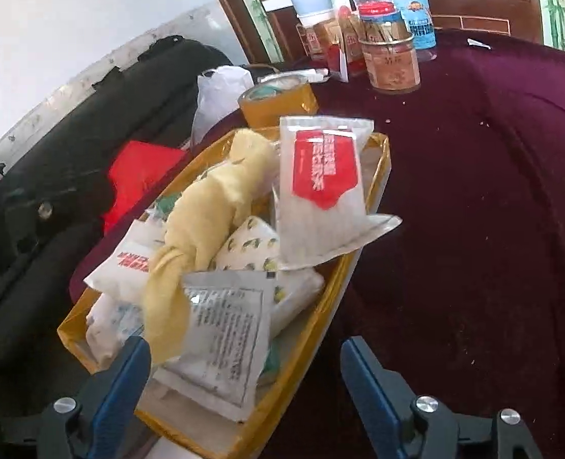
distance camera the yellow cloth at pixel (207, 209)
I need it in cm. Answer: 20.8 cm from the camera.
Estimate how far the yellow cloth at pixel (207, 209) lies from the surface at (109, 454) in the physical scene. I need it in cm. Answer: I'd say 16.8 cm.
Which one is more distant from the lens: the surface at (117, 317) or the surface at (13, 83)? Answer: Probably the surface at (13, 83).
